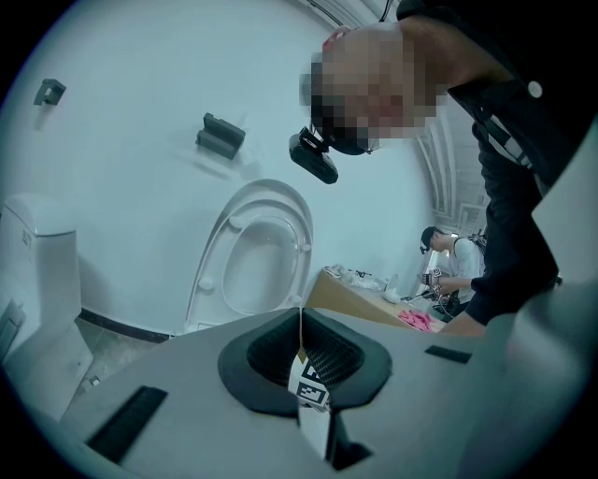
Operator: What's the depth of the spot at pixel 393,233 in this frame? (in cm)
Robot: 142.3cm
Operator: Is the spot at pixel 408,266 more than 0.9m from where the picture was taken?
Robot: Yes
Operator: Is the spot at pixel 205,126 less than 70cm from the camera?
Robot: Yes
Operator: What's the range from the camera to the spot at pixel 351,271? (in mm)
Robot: 1018mm
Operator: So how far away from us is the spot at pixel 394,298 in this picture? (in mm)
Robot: 808mm
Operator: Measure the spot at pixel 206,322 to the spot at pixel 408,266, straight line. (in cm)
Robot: 273.8cm
